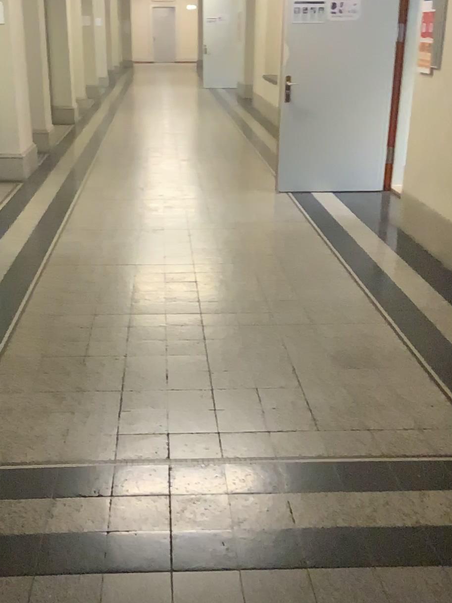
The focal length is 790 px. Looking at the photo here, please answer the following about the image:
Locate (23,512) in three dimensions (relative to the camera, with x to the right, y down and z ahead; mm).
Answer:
(-668, 695, 2549)

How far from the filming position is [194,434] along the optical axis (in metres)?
3.08

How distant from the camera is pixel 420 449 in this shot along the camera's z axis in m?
3.00

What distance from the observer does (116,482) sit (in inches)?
108

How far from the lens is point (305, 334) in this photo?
410 centimetres

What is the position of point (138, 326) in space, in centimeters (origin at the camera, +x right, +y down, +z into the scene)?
(-47, 14, 418)

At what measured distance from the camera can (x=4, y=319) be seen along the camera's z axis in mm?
4251

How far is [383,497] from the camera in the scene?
106 inches

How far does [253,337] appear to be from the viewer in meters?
4.05

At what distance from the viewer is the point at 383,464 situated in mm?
2896

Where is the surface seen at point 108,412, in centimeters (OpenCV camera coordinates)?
(-49, 46, 324)

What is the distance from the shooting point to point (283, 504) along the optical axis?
2632 mm
